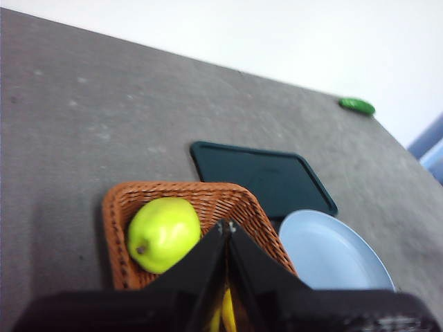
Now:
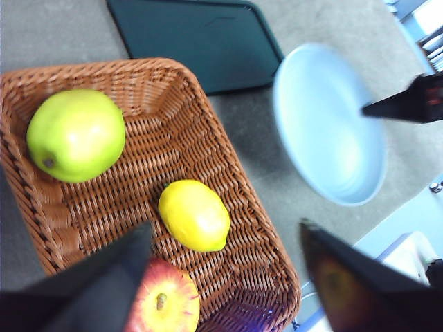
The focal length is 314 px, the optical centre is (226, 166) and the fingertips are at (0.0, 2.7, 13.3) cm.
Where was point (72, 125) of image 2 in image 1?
[163, 220]
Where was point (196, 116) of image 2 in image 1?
[256, 230]
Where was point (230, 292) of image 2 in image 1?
out of view
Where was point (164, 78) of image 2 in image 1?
[231, 198]
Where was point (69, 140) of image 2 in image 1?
[160, 230]
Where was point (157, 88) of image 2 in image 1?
[225, 205]
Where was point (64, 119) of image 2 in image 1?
[159, 215]
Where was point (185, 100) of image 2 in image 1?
[247, 217]
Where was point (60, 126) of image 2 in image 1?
[156, 220]
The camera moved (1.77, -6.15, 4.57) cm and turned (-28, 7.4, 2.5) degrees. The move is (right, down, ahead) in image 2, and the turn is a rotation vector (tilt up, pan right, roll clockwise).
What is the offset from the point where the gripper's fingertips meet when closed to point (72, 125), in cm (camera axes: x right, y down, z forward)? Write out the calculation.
Match in image 1: (163, 220)
Lens distortion: small
Corrected for the turn = (163, 220) rotated by (28, -7.4, -2.5) degrees = (115, 65)
Parallax in y = 65 − 125 = -60 px
Pixels from centre = 65 − 166 = -101 px
Depth = (focal length × move down − pixels from centre × move ahead) ÷ parallax = (314 × (-6.15) − (-101) × 4.57) ÷ (-60) = (-1931.1 − (-461.57)) ÷ (-60) = -1469.53 ÷ (-60) = 24.5 cm
Right of the camera = (x − centre x) × depth ÷ focal length = (72 − 226) × 24.5 ÷ 314 = -12.0 cm
Down from the camera = (y − centre y) × depth ÷ focal length = (125 − 166) × 24.5 ÷ 314 = -3.2 cm
From the fingertips = (right, down, depth) − fingertips = (-12.0, -3.2, 24.5) − (0.0, 2.7, 13.3) = (-12.0, -5.9, 11.2) cm
Between the fingers? no
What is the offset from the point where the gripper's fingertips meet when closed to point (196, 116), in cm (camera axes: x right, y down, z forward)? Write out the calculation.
Match in image 1: (256, 230)
Lens distortion: small
Corrected for the turn = (256, 230) rotated by (28, -7.4, -2.5) degrees = (214, 72)
Parallax in y = 72 − 116 = -44 px
Pixels from centre = 72 − 166 = -94 px
Depth = (focal length × move down − pixels from centre × move ahead) ÷ parallax = (314 × (-6.15) − (-94) × 4.57) ÷ (-44) = (-1931.1 − (-429.58)) ÷ (-44) = -1501.52 ÷ (-44) = 34.1 cm
Right of the camera = (x − centre x) × depth ÷ focal length = (196 − 226) × 34.1 ÷ 314 = -3.3 cm
Down from the camera = (y − centre y) × depth ÷ focal length = (116 − 166) × 34.1 ÷ 314 = -5.4 cm
From the fingertips = (right, down, depth) − fingertips = (-3.3, -5.4, 34.1) − (0.0, 2.7, 13.3) = (-3.3, -8.1, 20.8) cm
Between the fingers? no
